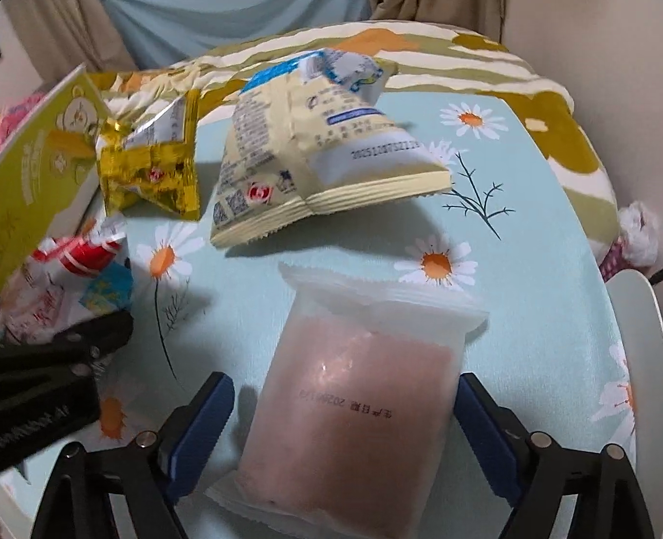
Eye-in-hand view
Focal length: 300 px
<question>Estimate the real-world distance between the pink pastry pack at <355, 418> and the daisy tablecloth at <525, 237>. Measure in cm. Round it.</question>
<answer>approximately 13 centimeters</answer>
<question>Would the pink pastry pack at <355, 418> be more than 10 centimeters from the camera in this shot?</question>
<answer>no</answer>
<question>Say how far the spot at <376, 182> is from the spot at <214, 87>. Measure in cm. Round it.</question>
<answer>approximately 85 centimeters</answer>
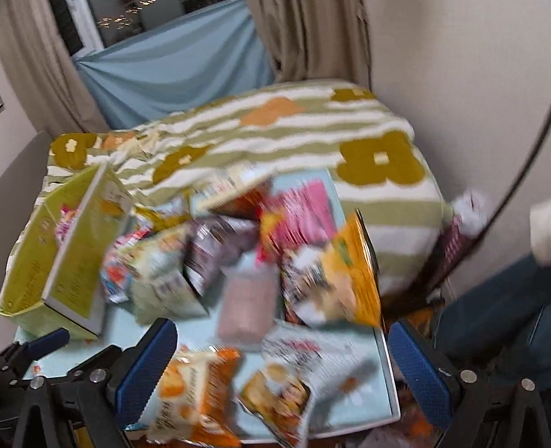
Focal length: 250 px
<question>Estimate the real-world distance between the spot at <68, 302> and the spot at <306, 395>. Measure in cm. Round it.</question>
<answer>approximately 32 centimeters</answer>
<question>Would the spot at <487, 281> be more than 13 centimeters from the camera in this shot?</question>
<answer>yes</answer>
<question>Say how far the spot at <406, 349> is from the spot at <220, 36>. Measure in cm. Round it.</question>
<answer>approximately 165 centimeters</answer>
